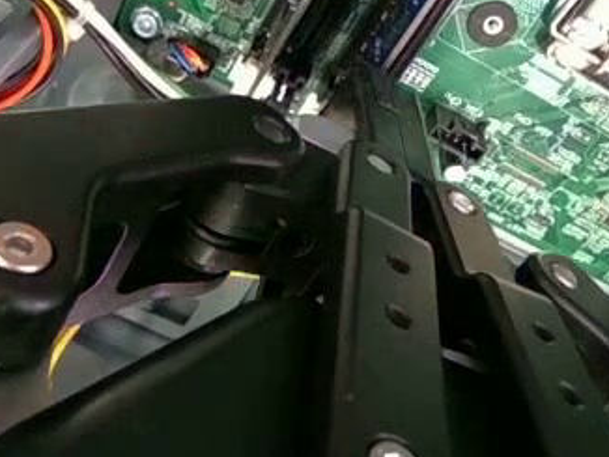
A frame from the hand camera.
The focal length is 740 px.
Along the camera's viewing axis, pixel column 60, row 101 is 0.213 meters out.
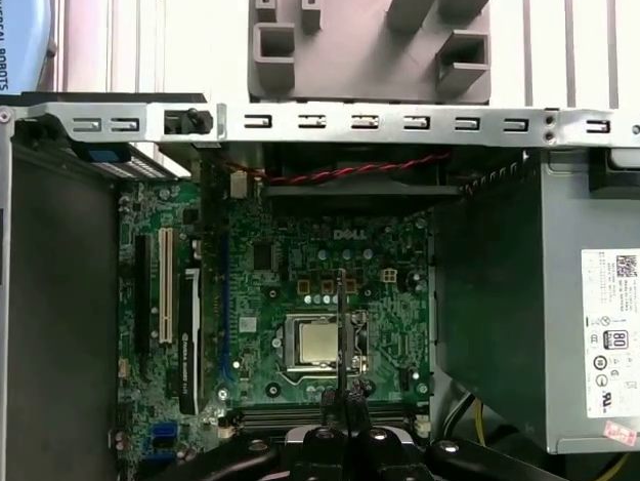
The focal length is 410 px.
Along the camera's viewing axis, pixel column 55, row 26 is 0.331 meters out.
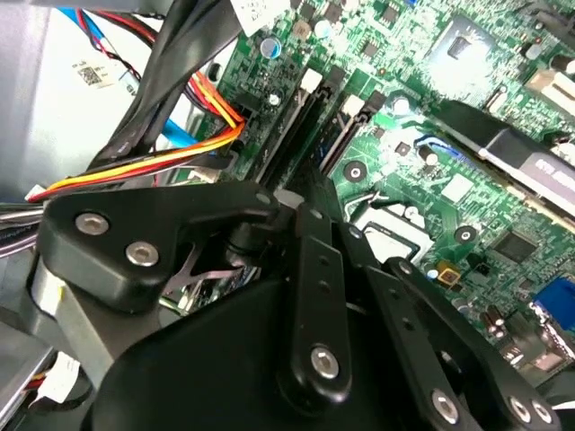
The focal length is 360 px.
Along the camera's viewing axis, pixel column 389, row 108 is 0.168 meters out.
